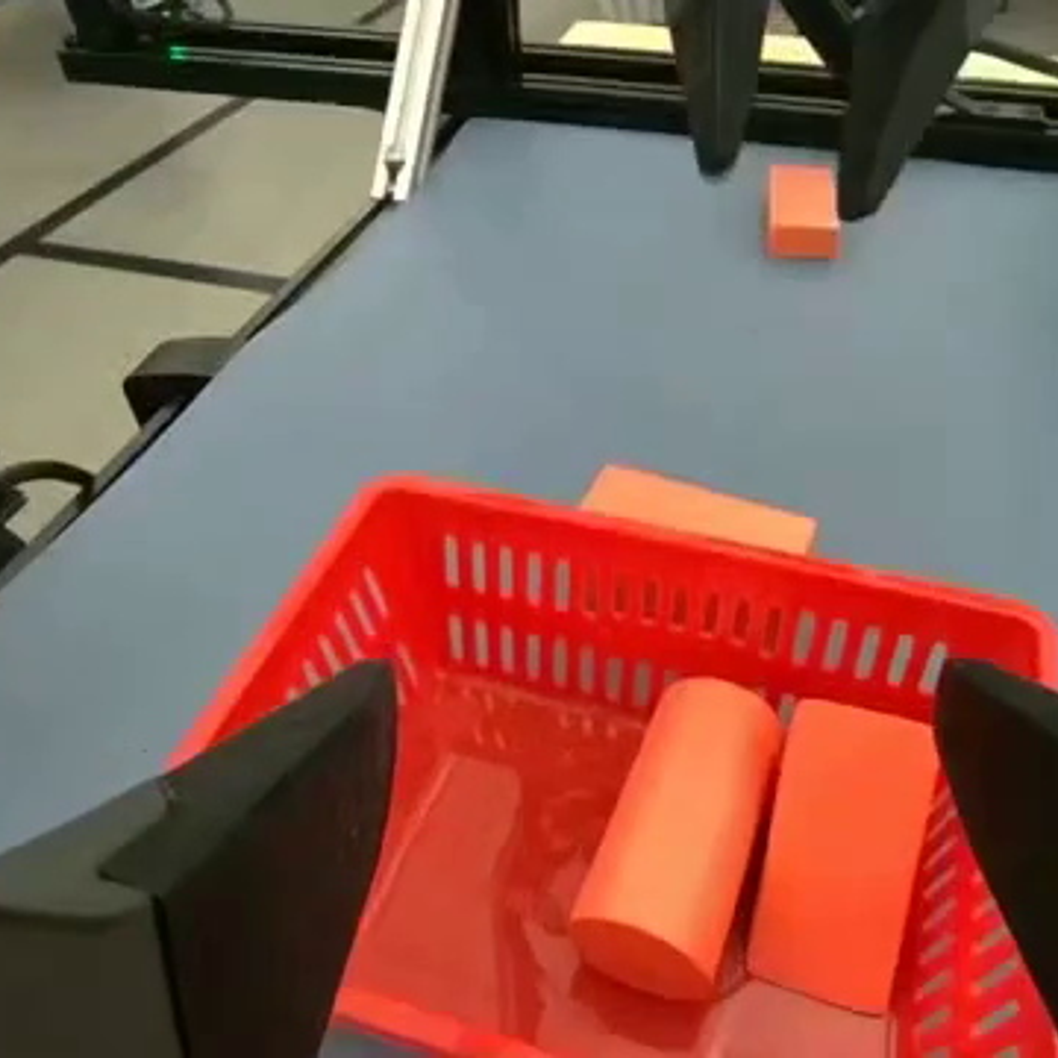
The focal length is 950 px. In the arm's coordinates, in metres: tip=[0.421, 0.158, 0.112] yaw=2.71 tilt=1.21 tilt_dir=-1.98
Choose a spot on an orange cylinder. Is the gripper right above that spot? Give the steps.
Orange cylinder: at (650, 915)
Going straight down, the gripper lands at: (663, 1053)
Gap right in the picture ~ -0.001 m
Gap up in the picture ~ 0.013 m
Picture right, in the arm's axes = (cos(yaw), sin(yaw)) = (cos(2.71), sin(2.71)) = (-0.908, 0.418)
Picture up, in the arm's axes = (-sin(yaw), cos(yaw)) = (-0.418, -0.908)
Move = gap right * picture right + gap up * picture up = -0.001 * (-0.908, 0.418) + 0.013 * (-0.418, -0.908) = (-0.005, -0.012) m
New position = tip + move = (0.421, 0.158) + (-0.005, -0.012) = (0.416, 0.146) m
Distance to move = sqrt((-0.005)**2 + (-0.012)**2) = 0.013 m
Lined up (within 0.02 m)? 0.013 < 0.02, so yes
